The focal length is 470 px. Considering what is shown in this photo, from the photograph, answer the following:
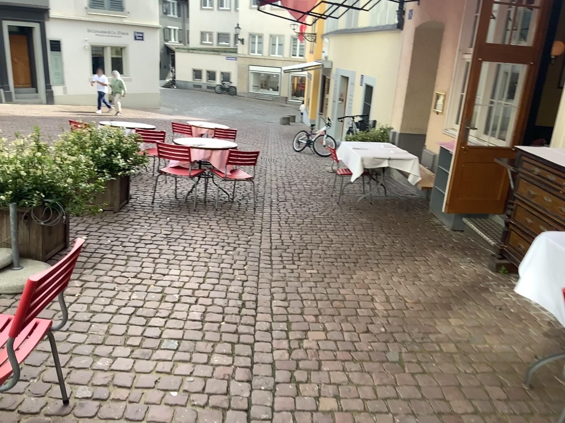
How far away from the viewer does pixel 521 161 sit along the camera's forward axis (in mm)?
3699

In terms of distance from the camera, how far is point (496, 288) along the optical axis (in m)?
3.64

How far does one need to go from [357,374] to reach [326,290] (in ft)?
3.55

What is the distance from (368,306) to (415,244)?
1.69 m

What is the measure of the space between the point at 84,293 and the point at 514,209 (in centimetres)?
332

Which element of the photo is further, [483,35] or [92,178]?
[483,35]

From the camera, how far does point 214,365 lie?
7.86ft

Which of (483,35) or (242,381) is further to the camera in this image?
(483,35)

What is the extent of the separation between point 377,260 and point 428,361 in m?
1.68

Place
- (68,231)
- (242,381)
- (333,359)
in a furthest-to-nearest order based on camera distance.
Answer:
1. (68,231)
2. (333,359)
3. (242,381)

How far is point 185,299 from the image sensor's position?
3117mm

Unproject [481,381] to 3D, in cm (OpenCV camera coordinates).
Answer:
(103, 86, 237)

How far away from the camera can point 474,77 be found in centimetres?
461

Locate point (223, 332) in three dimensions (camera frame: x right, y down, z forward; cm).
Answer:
(-32, 71, 274)

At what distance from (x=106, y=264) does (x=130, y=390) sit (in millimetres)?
1620

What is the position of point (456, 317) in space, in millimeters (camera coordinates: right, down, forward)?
(1173, 693, 3084)

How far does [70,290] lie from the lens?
9.91 ft

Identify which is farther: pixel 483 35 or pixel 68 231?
pixel 483 35

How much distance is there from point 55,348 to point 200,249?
2.20 m

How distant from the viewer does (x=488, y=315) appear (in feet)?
10.3

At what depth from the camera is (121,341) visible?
2516 millimetres

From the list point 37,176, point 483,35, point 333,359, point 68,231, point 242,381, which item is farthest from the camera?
point 483,35

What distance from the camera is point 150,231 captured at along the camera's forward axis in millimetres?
4500
